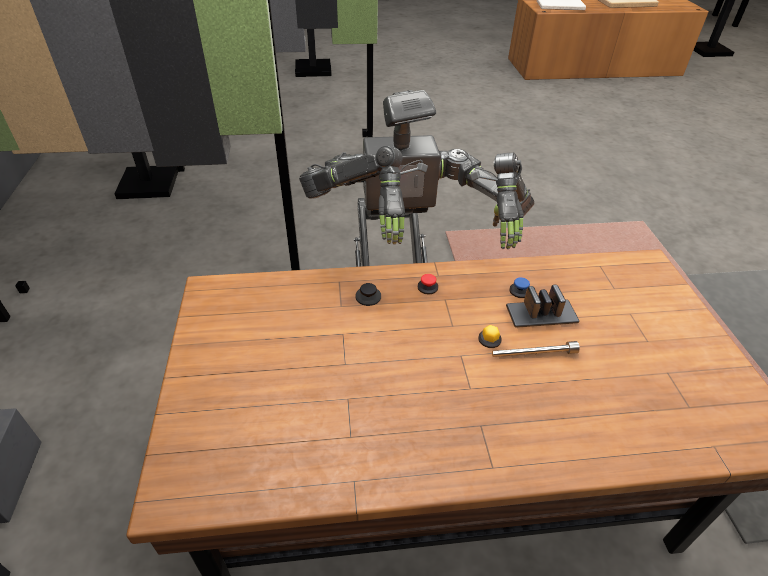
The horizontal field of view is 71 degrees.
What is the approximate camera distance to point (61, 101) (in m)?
2.031

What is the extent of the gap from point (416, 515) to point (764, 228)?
3.411 metres

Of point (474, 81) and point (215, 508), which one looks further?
point (474, 81)

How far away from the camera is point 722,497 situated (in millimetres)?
1706

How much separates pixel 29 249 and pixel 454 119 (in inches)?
132.31

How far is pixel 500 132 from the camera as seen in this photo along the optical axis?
178.24 inches

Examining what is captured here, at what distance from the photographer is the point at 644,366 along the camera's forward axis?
5.562 feet

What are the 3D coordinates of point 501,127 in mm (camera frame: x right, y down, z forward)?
(1008, -1377, 4597)

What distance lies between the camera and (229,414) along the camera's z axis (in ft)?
5.034

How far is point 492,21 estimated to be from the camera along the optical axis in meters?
6.785

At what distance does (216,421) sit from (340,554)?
2.207 ft

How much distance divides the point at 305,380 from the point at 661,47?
17.851 feet

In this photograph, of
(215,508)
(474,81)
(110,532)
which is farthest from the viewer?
(474,81)

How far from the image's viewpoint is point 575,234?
345.1cm

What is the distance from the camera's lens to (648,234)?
3.467 m

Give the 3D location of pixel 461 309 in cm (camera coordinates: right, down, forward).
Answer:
(27.0, 7.5, 186.8)

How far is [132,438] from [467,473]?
160.4 cm

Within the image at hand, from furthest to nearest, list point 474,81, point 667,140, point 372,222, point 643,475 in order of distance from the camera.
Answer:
point 474,81, point 667,140, point 372,222, point 643,475

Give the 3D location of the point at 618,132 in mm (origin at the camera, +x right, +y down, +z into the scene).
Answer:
(2001, -1327, 4570)

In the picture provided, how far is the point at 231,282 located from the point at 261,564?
0.965 meters

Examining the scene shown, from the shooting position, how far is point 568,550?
201.2 cm

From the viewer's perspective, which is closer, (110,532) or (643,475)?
(643,475)

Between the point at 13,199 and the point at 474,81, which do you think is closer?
the point at 13,199
